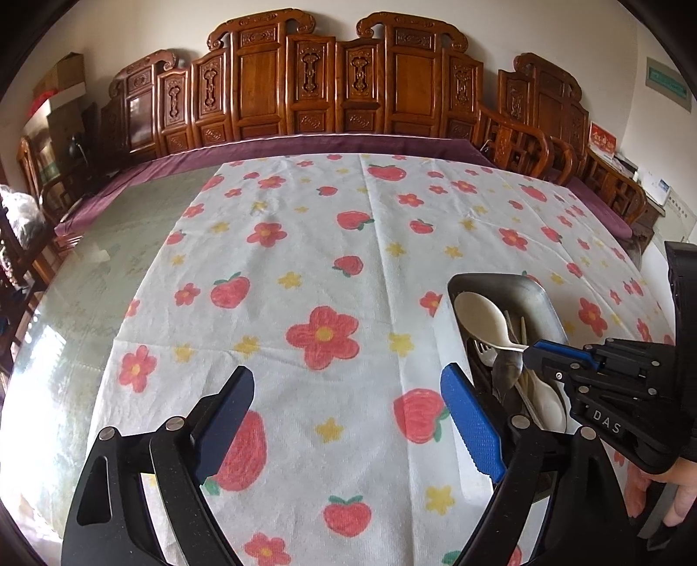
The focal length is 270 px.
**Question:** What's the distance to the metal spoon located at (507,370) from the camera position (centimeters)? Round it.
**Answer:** Roughly 20 centimeters

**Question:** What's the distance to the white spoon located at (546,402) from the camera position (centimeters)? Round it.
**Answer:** Roughly 18 centimeters

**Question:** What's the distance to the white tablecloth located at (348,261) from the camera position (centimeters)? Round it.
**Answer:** Roughly 32 centimeters

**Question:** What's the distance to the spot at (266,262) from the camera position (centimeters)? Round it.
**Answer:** Roughly 32 centimeters

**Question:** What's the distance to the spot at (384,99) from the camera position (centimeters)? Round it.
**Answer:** Roughly 96 centimeters

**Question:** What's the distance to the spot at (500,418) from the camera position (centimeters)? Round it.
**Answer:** Roughly 8 centimeters

